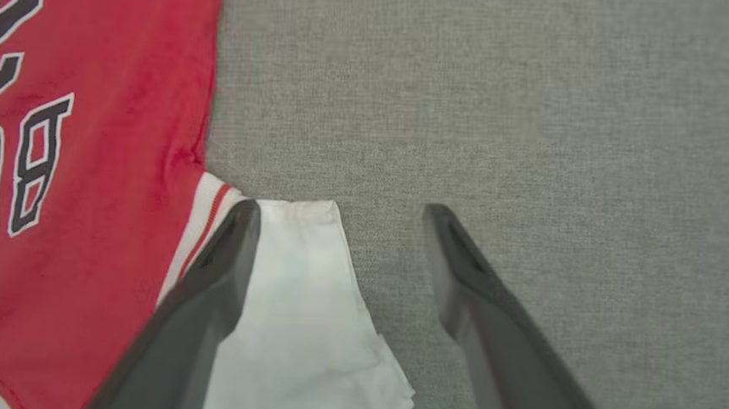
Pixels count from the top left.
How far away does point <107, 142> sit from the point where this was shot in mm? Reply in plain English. 184 mm from the camera.
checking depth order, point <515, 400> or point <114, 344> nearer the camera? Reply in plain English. Point <515, 400> is closer to the camera.
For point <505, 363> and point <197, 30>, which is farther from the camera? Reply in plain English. Probably point <197, 30>.
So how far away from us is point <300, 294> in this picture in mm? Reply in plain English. Its depth is about 177 mm.
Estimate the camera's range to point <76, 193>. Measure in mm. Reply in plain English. Somewhere near 184 mm.
